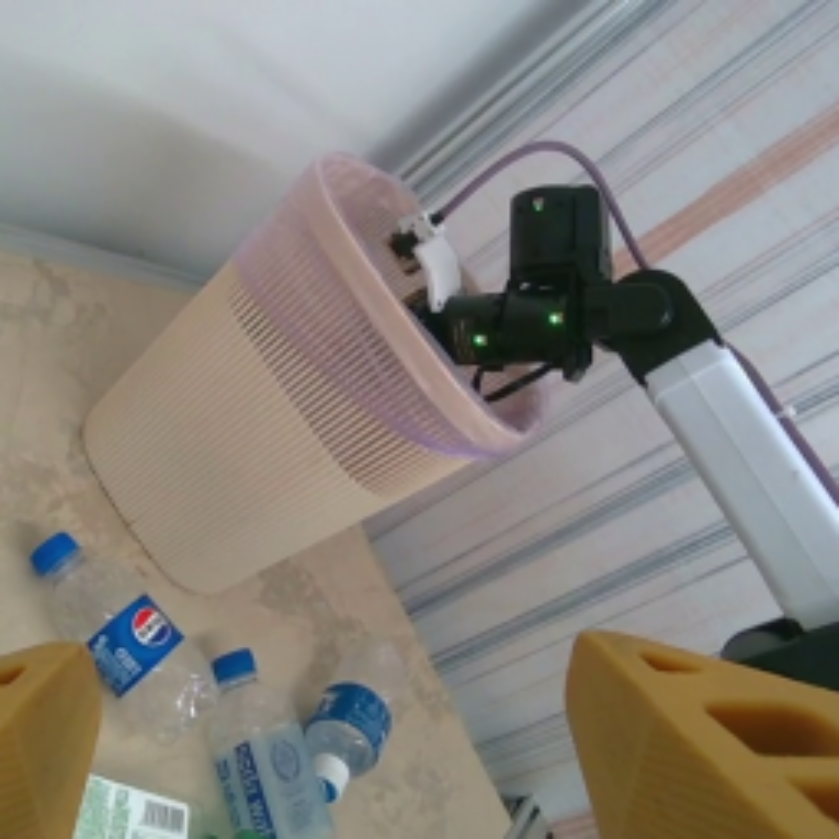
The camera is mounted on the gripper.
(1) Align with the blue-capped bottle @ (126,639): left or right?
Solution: left
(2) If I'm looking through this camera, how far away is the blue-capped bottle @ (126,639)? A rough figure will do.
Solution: 17 inches
